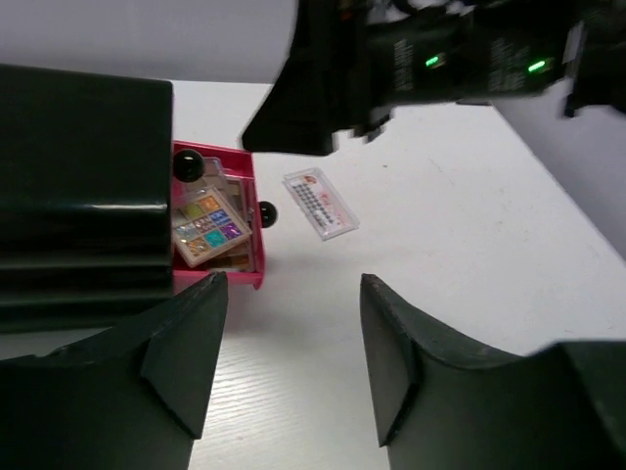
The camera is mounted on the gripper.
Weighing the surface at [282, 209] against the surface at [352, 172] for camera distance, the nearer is the surface at [282, 209].
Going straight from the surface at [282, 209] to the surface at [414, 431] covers 48.0 cm.
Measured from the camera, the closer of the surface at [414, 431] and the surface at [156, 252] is the surface at [414, 431].
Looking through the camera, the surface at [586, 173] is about 76.9 cm away.
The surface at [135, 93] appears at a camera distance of 33.6 cm.
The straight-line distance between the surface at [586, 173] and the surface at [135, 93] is 83.9 cm.
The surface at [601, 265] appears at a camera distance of 65.8 cm.
